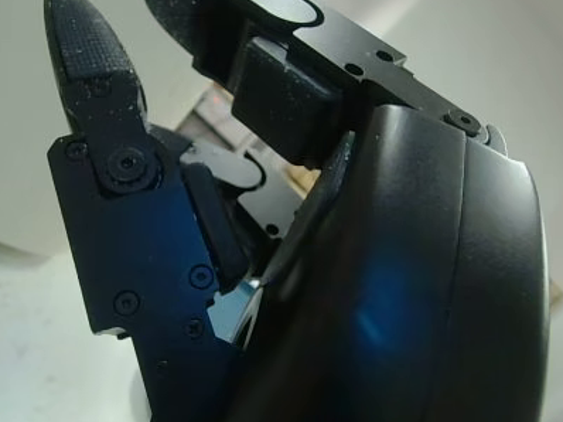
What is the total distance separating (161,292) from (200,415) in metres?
0.021

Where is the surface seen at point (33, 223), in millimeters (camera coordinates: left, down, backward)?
(140, 7, -231)

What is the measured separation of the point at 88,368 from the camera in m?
0.223

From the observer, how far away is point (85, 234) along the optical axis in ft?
0.233

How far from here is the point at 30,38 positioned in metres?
0.186

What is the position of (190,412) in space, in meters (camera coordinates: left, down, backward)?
(0.015, 0.033, -0.069)

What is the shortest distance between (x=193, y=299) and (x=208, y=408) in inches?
0.69

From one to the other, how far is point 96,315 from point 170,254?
1.6cm

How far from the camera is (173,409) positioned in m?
0.069

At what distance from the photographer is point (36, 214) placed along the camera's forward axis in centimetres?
22.9

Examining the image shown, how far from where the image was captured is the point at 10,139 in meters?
0.203

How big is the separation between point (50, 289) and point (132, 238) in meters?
0.208

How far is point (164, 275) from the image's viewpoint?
7.2 centimetres

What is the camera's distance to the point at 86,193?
7.2 centimetres

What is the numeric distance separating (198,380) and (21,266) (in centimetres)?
21.9

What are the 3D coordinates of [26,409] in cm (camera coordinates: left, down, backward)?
(11.1, 8.7, -17.8)

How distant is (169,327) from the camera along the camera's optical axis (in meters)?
0.071
